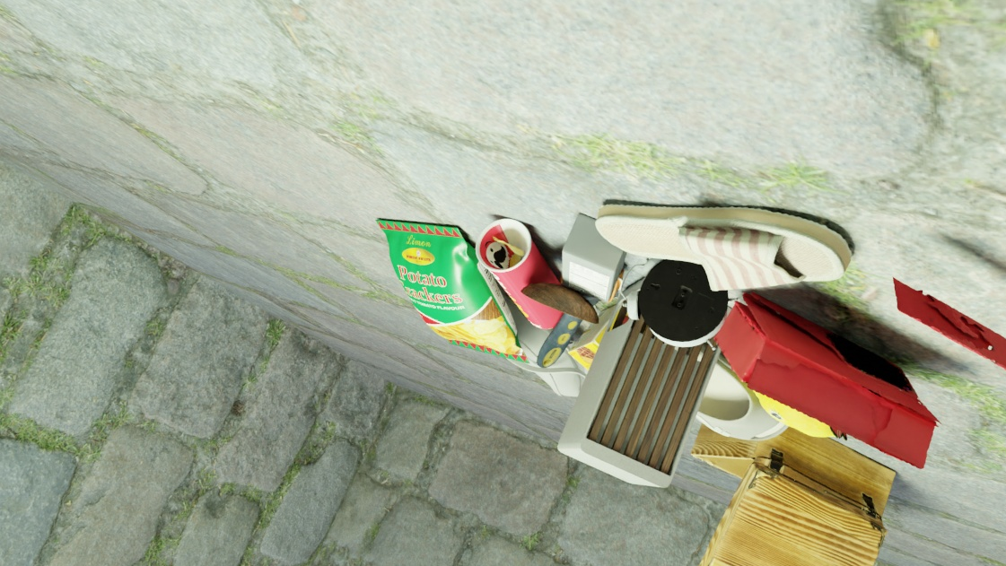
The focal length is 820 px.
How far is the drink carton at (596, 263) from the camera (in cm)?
94.5
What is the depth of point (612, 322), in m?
1.129
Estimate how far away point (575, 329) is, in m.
1.132
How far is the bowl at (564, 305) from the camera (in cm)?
100.5
